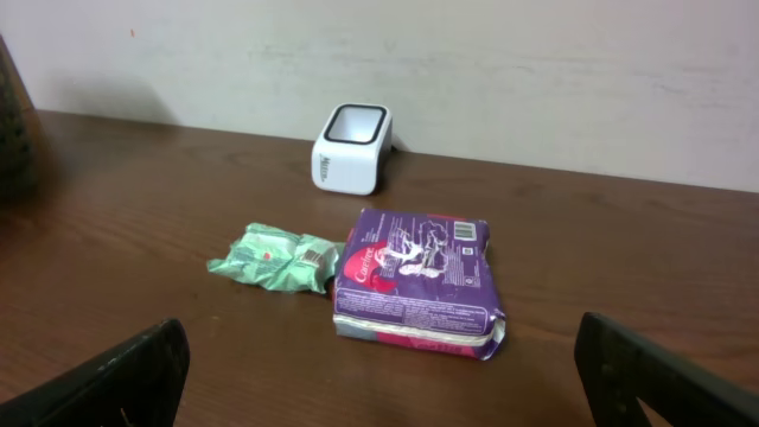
Question: If the picture were rotated 90 degrees clockwise, would the barcode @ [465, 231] appear above or below the green packet @ [278, 260]?
A) above B) below
Answer: B

Question: Is it wrong to say that the green packet @ [278, 260] sits right of the barcode from the camera's point of view?
A) yes B) no
Answer: A

